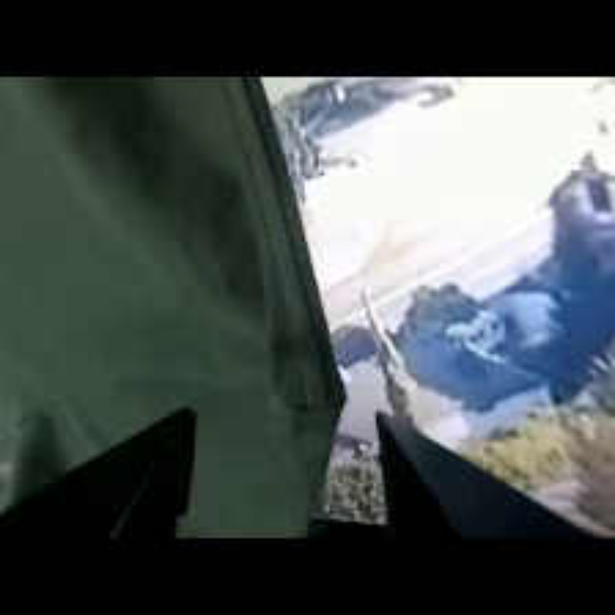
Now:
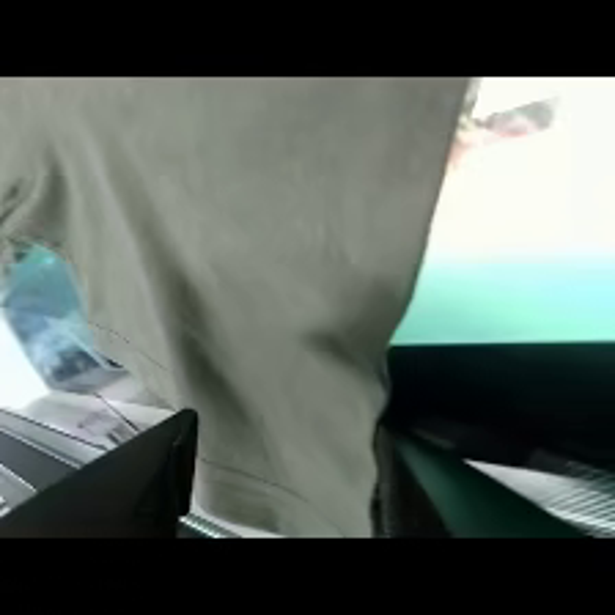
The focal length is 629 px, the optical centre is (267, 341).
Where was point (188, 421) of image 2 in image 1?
on the gripper
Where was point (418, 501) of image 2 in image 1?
on the gripper
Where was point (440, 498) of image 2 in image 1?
on the gripper
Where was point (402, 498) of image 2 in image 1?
on the gripper
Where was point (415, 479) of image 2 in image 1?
on the gripper
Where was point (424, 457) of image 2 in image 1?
on the gripper
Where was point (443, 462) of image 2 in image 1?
on the gripper
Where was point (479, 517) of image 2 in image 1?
on the gripper
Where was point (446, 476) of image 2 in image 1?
on the gripper
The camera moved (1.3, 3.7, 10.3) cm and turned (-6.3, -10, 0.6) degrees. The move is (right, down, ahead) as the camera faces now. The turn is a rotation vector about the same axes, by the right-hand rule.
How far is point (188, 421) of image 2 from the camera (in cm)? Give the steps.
Match in image 1: it moves with the camera, so can't triangulate
Depth ≈ 15.7 cm
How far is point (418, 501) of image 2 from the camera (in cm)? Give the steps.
Match in image 1: it moves with the camera, so can't triangulate
Depth ≈ 12.6 cm
